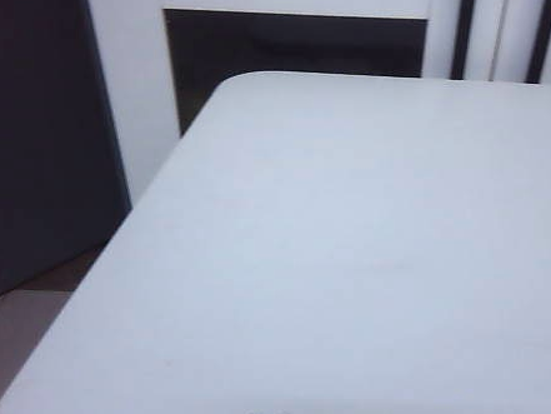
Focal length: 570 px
| camera-to-table at (414, 260) distance | 300 millimeters. |
| camera-to-spot at (455, 165) distance | 387 millimeters. |
| camera-to-spot at (329, 65) distance | 587 millimeters. |
| camera-to-spot at (340, 400) distance | 226 millimeters. |
